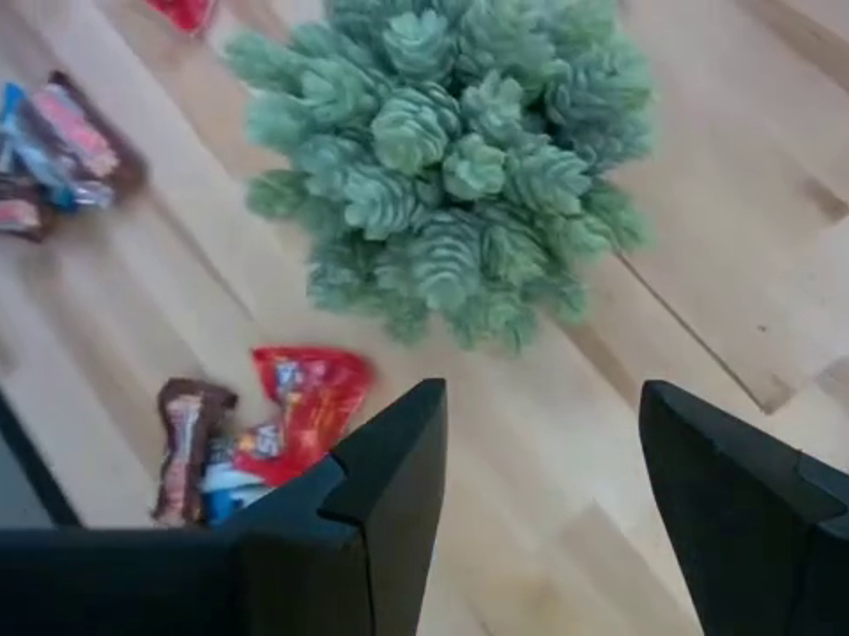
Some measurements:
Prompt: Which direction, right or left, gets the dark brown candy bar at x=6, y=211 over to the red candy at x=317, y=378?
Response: Right.

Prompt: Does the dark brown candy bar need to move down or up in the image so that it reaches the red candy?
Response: Down.

